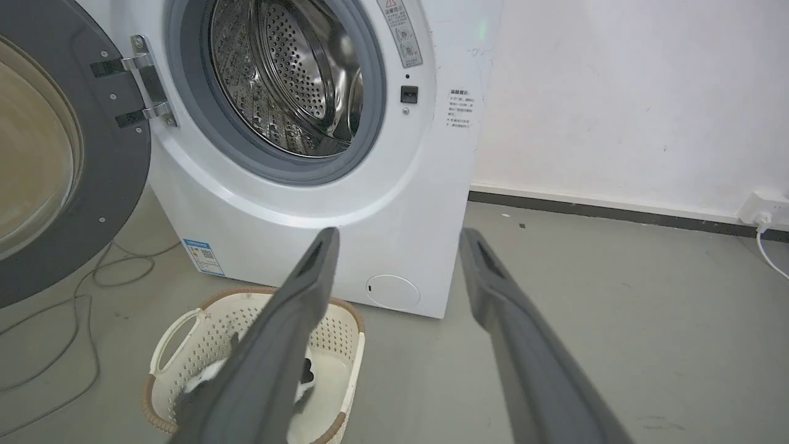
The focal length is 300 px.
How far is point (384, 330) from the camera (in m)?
0.668
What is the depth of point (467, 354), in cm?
62.3
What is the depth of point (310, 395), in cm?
53.2
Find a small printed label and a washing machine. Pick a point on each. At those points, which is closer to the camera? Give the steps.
Small printed label: at (461, 102), depth ≈ 37.6 cm
Washing machine: at (294, 106), depth ≈ 84.1 cm
Depths: 37.6 < 84.1
Closer to the camera: small printed label
